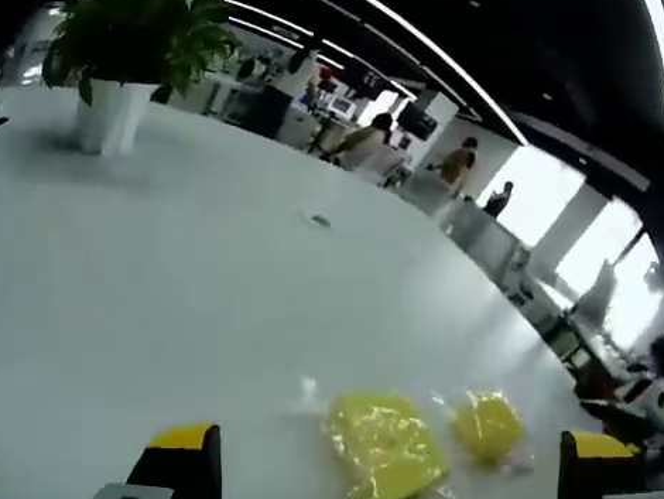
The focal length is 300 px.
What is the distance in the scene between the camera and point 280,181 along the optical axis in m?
0.63

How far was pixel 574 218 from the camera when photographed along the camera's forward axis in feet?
10.67

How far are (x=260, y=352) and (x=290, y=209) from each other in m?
0.32

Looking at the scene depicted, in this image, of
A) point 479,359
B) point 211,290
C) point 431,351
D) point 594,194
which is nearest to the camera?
point 211,290

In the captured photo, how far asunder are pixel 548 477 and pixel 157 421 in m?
0.45

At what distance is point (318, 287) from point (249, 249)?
100 mm

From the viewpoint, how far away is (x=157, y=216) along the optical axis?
0.32 metres

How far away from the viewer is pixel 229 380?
8.10 inches

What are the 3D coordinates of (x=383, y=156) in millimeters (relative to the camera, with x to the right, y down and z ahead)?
(404, -787, 2404)

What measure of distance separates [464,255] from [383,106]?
5265 mm

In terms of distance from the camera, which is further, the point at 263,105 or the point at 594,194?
the point at 594,194

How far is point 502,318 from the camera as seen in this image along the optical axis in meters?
0.65

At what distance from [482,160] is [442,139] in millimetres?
1111

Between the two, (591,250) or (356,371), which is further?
(591,250)

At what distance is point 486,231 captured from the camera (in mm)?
1451

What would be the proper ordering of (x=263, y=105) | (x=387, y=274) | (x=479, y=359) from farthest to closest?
1. (x=263, y=105)
2. (x=387, y=274)
3. (x=479, y=359)

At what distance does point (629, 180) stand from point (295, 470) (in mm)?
4061

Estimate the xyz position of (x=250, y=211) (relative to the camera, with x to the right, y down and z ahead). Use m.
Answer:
(-0.127, -0.060, 0.451)

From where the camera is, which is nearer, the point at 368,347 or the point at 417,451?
the point at 417,451

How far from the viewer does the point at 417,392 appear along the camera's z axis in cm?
29.1

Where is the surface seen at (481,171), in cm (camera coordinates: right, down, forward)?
(255.3, -145.2, 471.0)

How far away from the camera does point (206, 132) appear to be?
679 millimetres

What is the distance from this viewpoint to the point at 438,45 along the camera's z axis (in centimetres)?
314.2
